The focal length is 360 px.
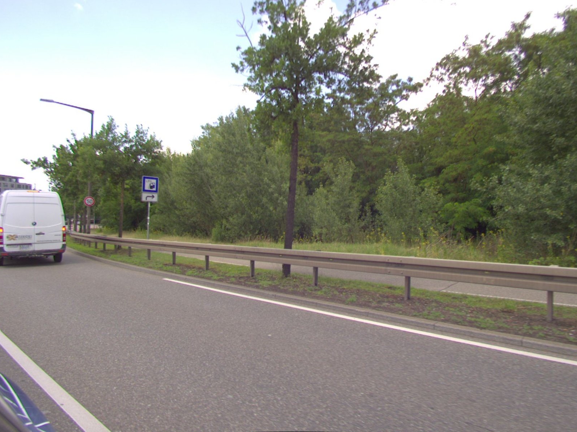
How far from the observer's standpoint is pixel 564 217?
10.3 m

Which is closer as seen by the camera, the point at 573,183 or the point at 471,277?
the point at 471,277

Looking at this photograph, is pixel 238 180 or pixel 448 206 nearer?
pixel 448 206

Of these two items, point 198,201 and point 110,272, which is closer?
point 110,272

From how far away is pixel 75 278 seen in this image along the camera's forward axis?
1005cm

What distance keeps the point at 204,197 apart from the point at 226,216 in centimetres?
677

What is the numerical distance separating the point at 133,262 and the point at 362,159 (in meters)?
16.1

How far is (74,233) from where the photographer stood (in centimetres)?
1235

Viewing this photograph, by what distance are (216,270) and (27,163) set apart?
23236 mm

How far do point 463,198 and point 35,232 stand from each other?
1986 cm

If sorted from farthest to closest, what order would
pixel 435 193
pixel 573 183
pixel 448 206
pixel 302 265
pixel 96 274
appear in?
pixel 448 206
pixel 435 193
pixel 96 274
pixel 573 183
pixel 302 265

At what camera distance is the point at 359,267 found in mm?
6113

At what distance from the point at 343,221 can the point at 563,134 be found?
28.1ft

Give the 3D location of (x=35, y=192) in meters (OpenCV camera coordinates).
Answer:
(-7.94, -0.72, 11.53)

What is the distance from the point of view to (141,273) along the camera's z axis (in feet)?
35.4

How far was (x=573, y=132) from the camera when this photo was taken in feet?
30.2

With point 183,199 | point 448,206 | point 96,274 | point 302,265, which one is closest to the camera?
point 302,265

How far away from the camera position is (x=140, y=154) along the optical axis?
17.1m

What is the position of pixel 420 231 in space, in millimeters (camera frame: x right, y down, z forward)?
(4438, 513, 11972)

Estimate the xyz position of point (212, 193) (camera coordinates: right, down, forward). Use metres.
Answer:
(-4.70, -1.38, 22.41)

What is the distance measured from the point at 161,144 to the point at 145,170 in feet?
4.68

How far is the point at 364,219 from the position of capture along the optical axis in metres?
19.2

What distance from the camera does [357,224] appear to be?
16.3 metres
